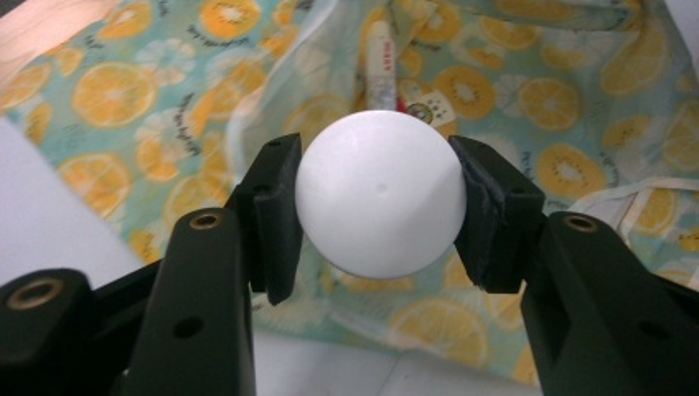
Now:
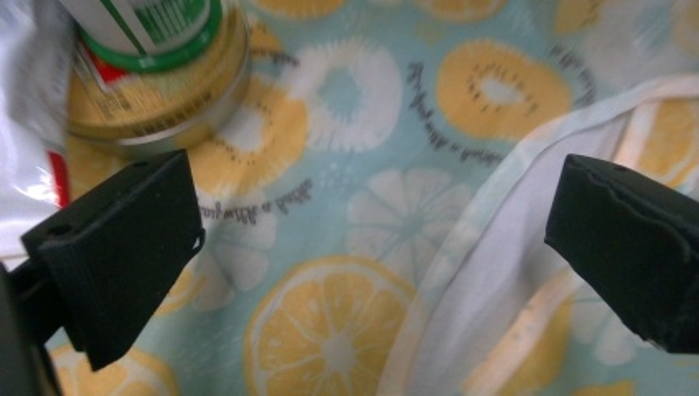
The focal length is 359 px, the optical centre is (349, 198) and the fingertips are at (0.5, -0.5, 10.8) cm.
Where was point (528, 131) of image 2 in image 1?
[582, 196]
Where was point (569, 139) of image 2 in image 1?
[603, 203]
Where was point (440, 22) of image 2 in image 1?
[541, 130]
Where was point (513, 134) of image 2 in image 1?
[574, 196]
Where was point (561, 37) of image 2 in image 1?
[604, 148]
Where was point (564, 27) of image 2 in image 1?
[607, 143]
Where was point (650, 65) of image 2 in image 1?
[649, 170]
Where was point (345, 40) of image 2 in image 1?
[491, 134]
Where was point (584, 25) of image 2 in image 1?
[617, 145]
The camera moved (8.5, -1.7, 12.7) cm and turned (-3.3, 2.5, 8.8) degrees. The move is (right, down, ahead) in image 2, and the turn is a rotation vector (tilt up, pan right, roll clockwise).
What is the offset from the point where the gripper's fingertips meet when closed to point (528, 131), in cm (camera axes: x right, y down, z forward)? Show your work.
In image 1: (582, 196)
Lens distortion: small, but the parallax is too slight for a reliable depth
Estimated depth ≈ 12.7 cm
Right of the camera = (x - centre x) * depth / focal length = (528 - 349) * 12.7 / 359 = 6.3 cm
Down from the camera = (y - centre y) * depth / focal length = (131 - 198) * 12.7 / 359 = -2.4 cm
From the fingertips = (right, down, depth) - fingertips = (6.3, -2.4, 12.7) - (0.5, -0.5, 10.8) = (5.8, -1.9, 1.9) cm
Between the fingers? no
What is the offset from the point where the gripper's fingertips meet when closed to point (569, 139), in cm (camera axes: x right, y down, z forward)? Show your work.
In image 1: (603, 203)
Lens distortion: small
Without the rotation = (603, 203) rotated by (3.3, -2.5, -8.8) degrees = (577, 146)
Shift in x = 577 - 569 = 8 px, too small to triangulate
Estimated depth ≈ 12.8 cm
Right of the camera = (x - centre x) * depth / focal length = (569 - 349) * 12.8 / 359 = 7.8 cm
Down from the camera = (y - centre y) * depth / focal length = (139 - 198) * 12.8 / 359 = -2.1 cm
From the fingertips = (right, down, depth) - fingertips = (7.8, -2.1, 12.8) - (0.5, -0.5, 10.8) = (7.3, -1.6, 2.0) cm
Between the fingers? no
